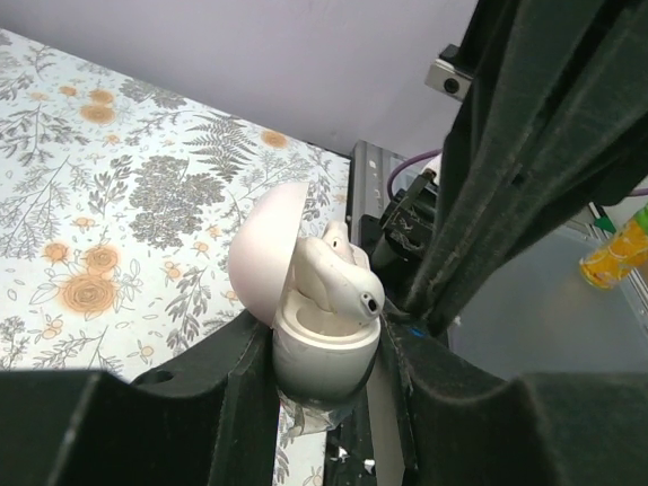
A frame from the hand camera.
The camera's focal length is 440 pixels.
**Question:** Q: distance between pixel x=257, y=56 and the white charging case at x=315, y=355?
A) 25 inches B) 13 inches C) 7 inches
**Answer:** A

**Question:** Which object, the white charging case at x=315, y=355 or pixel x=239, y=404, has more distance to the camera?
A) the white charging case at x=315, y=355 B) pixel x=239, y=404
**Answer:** A

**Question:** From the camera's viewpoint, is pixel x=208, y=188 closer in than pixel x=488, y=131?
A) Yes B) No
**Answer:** B

